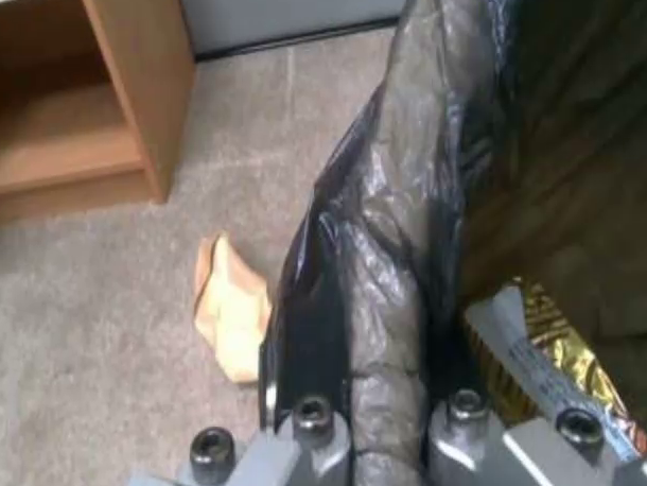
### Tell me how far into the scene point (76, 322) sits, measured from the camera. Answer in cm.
73.2 centimetres

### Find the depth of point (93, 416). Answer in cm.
64.1 centimetres

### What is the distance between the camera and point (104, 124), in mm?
889 millimetres

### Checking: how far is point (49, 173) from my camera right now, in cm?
83.7 centimetres

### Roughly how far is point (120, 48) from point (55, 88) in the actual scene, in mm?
327 millimetres

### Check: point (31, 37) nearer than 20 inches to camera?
nope

